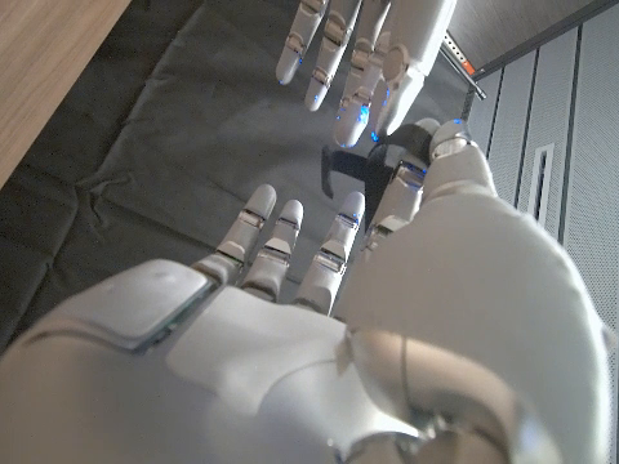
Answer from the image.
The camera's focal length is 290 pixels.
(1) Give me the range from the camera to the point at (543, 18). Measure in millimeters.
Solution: Approx. 1403 mm
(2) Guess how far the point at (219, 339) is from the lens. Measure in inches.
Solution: Approx. 2.4 in
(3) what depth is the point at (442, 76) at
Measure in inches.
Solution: Approx. 33.3 in
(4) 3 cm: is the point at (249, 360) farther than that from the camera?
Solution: Yes
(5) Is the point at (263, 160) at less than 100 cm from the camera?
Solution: Yes
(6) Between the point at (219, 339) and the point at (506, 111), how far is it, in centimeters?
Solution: Approx. 189.0 cm
